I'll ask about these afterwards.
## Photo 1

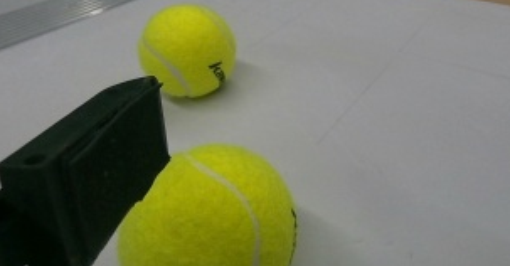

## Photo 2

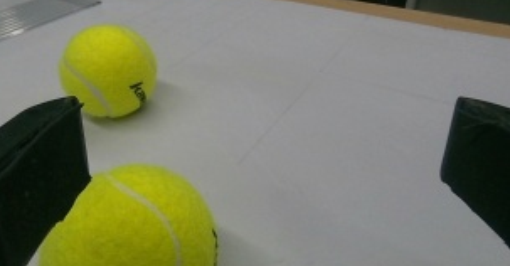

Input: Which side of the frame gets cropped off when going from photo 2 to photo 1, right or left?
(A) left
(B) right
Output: B
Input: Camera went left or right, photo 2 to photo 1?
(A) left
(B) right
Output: A
